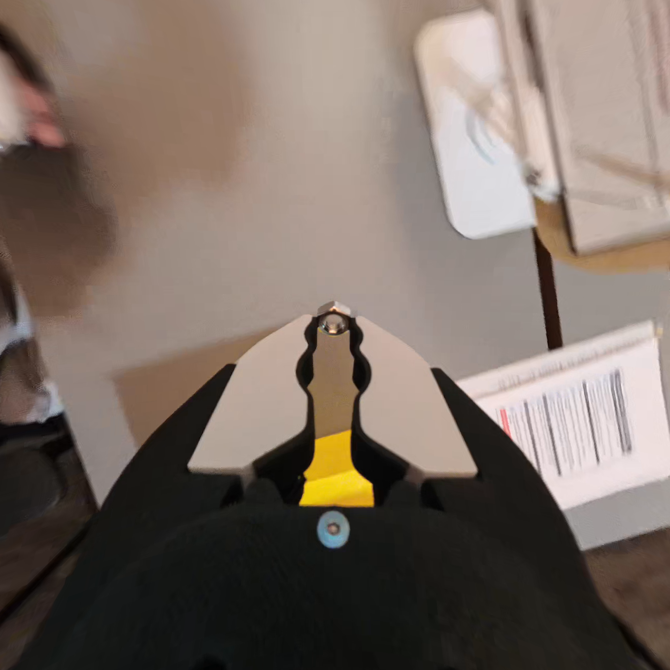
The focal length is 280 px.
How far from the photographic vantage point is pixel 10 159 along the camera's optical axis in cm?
28.5

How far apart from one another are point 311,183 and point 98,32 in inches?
9.84

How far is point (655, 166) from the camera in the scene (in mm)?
153

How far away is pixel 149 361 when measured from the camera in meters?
0.319

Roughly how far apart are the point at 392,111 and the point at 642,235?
0.267 meters

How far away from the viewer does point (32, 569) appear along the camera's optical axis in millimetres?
1034

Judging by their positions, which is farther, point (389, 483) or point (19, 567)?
point (19, 567)

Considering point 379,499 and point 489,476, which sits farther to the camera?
point 379,499

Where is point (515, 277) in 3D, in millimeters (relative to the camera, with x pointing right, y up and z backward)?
(222, 71, -345)

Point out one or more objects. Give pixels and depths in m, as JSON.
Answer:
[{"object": "small silver hex nut", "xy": [333, 319], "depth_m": 0.140}]

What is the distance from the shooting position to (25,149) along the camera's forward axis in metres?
0.285

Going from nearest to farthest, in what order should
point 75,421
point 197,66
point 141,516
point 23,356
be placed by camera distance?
point 141,516 < point 197,66 < point 75,421 < point 23,356

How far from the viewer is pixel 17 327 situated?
363 mm

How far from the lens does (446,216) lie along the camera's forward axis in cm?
33.1

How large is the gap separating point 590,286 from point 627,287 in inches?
2.03

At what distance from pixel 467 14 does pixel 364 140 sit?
17.5cm

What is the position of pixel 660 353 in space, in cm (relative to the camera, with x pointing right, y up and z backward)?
(43.1, -2.4, -37.2)

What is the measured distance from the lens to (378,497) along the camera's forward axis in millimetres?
323
